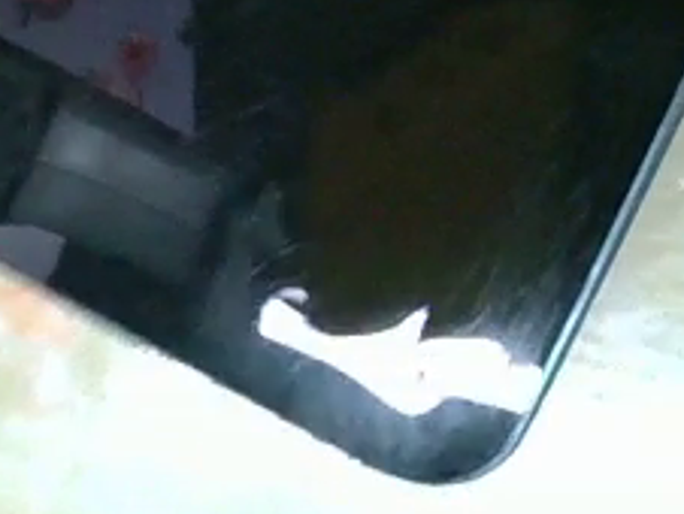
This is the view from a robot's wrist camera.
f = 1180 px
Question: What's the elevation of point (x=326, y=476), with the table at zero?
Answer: It's 0.0 inches up.

